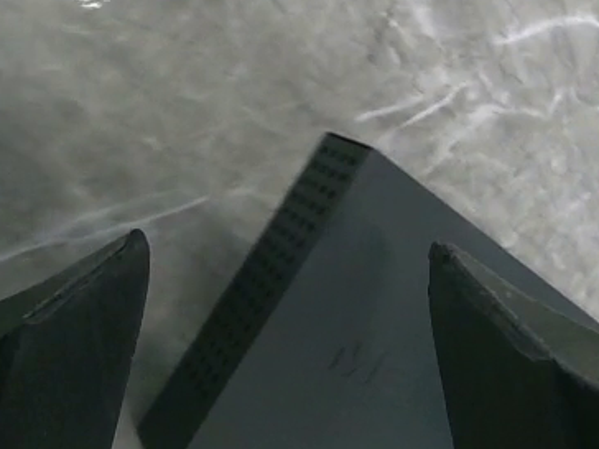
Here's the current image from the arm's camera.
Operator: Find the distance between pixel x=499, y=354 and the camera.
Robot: Along the camera's viewing axis, pixel x=499, y=354 is 0.095 m out.
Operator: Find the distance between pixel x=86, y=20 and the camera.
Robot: Along the camera's viewing axis, pixel x=86, y=20 is 0.145 m out.
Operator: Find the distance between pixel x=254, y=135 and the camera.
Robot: Along the camera's viewing axis, pixel x=254, y=135 is 0.172 m out.
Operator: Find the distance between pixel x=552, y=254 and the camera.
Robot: Along the camera's viewing axis, pixel x=552, y=254 is 0.240 m out.
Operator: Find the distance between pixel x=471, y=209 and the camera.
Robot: Along the camera's viewing axis, pixel x=471, y=209 is 0.216 m out.
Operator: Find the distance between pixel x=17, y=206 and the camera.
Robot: Along the camera's viewing axis, pixel x=17, y=206 is 0.151 m out.
